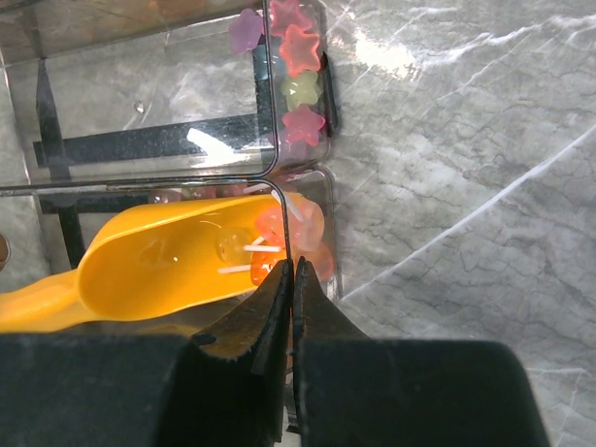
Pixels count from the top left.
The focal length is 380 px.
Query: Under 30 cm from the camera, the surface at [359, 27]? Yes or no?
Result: yes
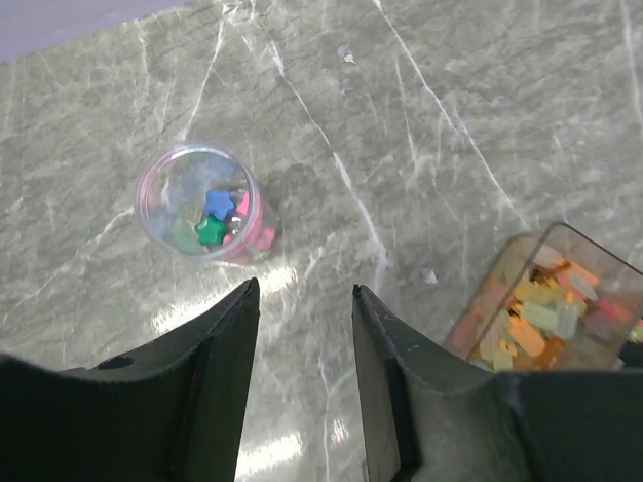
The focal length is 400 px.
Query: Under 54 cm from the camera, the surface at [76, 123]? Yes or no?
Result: yes
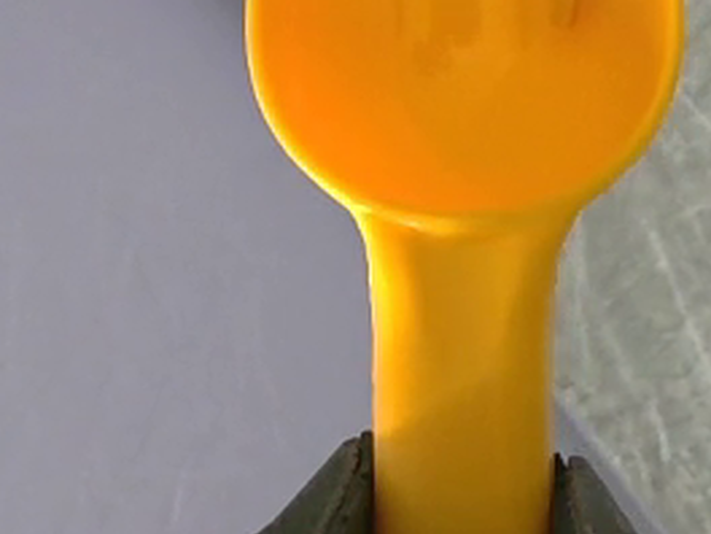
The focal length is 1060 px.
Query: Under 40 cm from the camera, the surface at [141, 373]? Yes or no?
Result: no
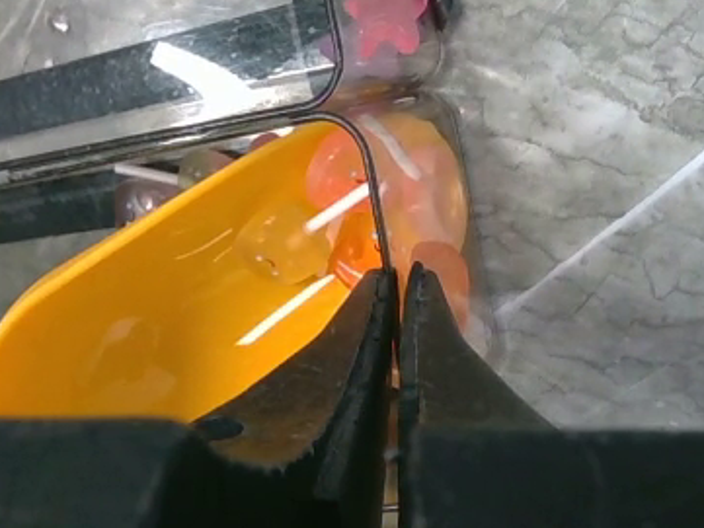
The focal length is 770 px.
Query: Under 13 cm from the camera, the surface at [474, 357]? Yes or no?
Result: yes
